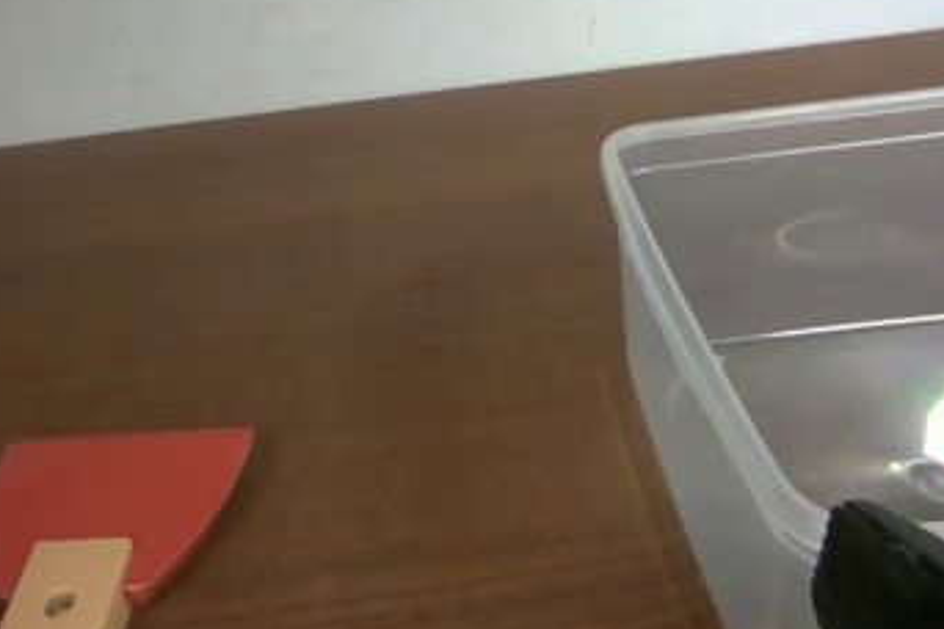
> Suppose two grippers wait at opposite side edges of the image. Which one, right or left, has the longer reach to the scraper at <106, 500>?
Right.
> Trimming one side off the image so that the scraper at <106, 500> is cut out, which side goes, the right or left?
Left.
